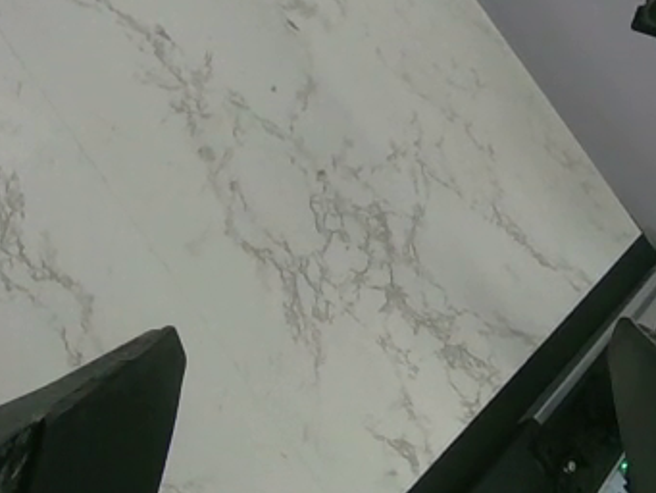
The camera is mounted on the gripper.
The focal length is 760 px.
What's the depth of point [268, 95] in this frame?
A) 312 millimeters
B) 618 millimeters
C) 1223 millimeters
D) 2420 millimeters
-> B
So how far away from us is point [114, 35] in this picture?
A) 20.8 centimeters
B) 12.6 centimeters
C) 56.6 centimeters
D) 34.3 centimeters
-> C
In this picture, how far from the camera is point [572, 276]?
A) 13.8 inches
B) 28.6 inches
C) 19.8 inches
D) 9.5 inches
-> B
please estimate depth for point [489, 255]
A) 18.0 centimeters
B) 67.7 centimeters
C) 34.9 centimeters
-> B
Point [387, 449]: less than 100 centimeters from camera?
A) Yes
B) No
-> A
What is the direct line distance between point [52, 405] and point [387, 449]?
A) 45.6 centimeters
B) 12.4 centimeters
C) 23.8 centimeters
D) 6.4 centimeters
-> A
